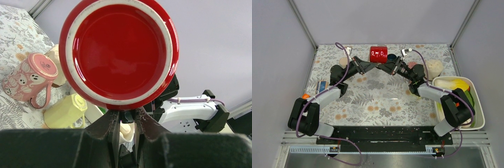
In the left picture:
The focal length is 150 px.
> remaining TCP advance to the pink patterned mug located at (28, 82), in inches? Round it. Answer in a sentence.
To be level with the pink patterned mug located at (28, 82), the gripper must still advance 6 inches.
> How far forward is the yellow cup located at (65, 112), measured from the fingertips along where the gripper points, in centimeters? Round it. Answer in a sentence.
In the gripper's forward direction, the gap from the tips to the yellow cup located at (65, 112) measures 13 centimeters.
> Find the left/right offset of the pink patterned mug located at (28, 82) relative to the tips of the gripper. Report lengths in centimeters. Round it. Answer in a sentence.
The left/right gap between the gripper fingers and the pink patterned mug located at (28, 82) measures 25 centimeters to the left.
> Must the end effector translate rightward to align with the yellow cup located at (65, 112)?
No.
